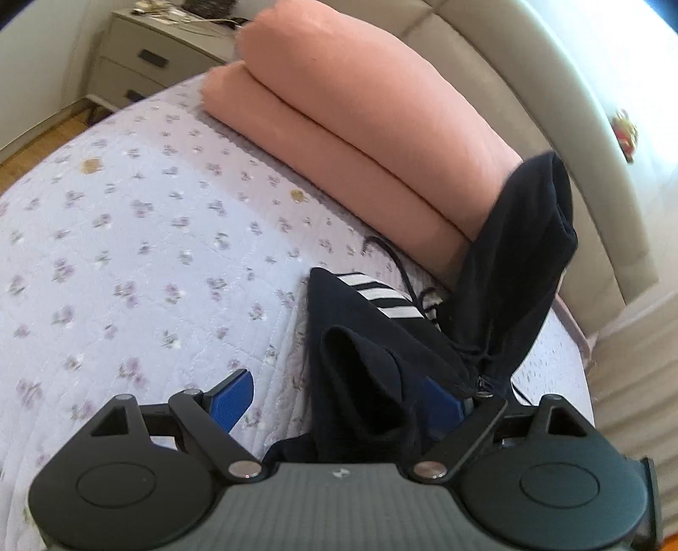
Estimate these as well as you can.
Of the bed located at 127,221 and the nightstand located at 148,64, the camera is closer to the bed.
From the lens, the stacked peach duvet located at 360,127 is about 29.9cm away.
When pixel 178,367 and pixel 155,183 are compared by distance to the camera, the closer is pixel 178,367.
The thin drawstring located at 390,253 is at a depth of 41.2cm.
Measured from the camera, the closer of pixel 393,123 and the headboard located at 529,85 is pixel 393,123.
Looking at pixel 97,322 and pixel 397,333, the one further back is pixel 397,333.
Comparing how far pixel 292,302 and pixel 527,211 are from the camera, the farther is pixel 527,211.
